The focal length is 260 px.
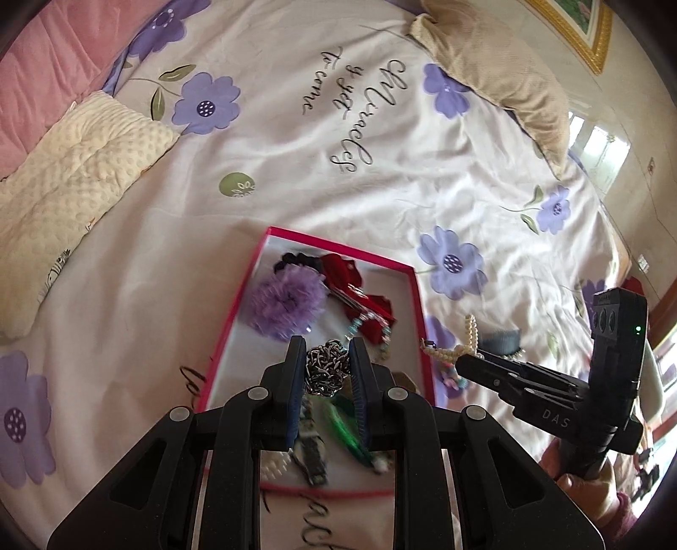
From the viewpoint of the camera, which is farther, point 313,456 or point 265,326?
point 265,326

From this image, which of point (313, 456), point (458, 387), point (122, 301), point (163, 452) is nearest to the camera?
point (163, 452)

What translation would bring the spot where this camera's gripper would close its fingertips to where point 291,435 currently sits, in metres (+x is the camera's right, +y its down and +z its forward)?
(-0.010, 0.012, -0.062)

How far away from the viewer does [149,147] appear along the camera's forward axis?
0.32 m

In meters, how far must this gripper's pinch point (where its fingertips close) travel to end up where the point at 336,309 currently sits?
0.17

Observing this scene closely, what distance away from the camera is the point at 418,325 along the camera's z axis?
11.89 inches

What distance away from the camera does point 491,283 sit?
17.04 inches

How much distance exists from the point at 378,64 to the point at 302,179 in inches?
10.17

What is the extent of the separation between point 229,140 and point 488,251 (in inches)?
22.11

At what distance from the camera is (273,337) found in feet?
0.83

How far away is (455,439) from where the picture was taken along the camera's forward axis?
0.06 m

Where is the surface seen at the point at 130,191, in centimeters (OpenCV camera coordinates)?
(-30.1, -13.5, 30.1)

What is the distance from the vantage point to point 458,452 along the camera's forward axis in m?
0.06

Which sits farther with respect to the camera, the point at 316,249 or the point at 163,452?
the point at 316,249

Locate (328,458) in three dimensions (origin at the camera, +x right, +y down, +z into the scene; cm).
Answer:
(0.2, 15.3, 18.6)

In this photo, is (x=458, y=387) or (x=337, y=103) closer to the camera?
(x=458, y=387)

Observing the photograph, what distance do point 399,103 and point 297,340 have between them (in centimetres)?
46.3

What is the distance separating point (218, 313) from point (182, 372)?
75mm

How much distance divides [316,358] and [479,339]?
315 mm

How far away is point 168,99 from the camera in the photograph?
355mm

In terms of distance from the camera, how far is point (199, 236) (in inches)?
12.01

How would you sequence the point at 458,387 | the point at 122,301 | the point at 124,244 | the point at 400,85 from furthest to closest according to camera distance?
the point at 400,85, the point at 458,387, the point at 124,244, the point at 122,301

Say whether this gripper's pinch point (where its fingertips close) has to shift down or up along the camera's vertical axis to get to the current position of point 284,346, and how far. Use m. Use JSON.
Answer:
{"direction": "down", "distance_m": 0.032}

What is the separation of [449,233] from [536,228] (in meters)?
0.37

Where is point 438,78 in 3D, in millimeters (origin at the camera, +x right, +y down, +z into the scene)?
(218, -391, 363)

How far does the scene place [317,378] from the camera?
0.381 feet

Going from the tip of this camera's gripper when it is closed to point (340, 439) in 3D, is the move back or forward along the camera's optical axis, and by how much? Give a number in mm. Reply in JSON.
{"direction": "forward", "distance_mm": 65}
